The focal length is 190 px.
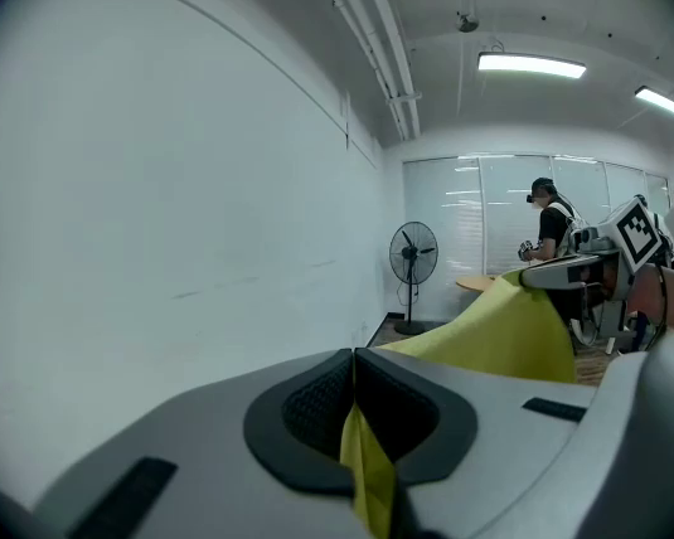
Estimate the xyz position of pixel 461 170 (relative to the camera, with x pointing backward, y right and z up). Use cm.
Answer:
(-203.6, 164.8, 130.4)

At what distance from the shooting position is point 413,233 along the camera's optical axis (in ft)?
7.243

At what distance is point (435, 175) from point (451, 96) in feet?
4.272

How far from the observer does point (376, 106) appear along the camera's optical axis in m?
2.151

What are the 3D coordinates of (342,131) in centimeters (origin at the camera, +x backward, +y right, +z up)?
(-131.8, 3.0, 111.5)

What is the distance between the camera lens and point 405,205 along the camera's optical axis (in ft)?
8.013

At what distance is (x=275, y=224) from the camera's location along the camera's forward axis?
0.798m

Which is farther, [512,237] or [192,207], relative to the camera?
[512,237]

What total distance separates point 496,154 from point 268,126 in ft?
9.111

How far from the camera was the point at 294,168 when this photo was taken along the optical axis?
0.874 meters

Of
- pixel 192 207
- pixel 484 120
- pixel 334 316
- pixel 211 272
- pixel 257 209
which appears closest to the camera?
pixel 192 207

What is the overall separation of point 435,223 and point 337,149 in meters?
1.715

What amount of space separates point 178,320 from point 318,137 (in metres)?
1.180

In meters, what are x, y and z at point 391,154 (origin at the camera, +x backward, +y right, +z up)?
(-2.391, 0.769, 1.660)

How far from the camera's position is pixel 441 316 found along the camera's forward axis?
241.3 centimetres

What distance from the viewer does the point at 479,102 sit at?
167.7 cm

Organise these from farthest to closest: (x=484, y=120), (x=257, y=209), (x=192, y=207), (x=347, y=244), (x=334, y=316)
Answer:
(x=484, y=120) > (x=347, y=244) > (x=334, y=316) > (x=257, y=209) > (x=192, y=207)

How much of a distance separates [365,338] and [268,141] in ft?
5.990

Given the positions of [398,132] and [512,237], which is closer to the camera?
[512,237]

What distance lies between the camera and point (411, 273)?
86.11 inches

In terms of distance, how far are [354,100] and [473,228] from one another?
6.905ft

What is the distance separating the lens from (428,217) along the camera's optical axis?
233.3cm

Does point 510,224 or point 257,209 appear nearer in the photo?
point 257,209
